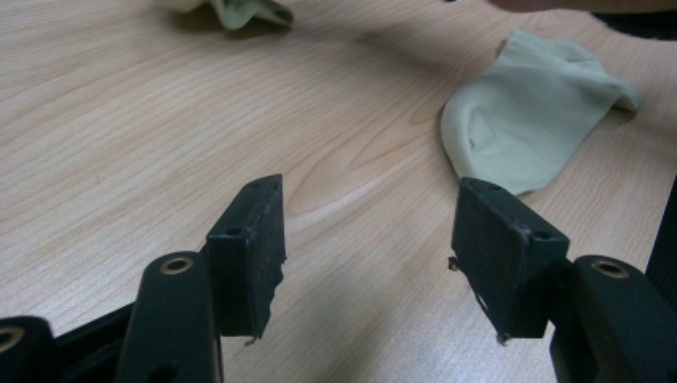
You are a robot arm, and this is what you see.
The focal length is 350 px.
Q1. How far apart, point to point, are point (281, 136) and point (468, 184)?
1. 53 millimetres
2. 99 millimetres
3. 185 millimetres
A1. 2.

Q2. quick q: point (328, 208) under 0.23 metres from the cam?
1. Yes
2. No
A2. 1.

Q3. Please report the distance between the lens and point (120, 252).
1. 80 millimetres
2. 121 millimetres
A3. 2.

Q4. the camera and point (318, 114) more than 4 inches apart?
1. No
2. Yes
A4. 2.

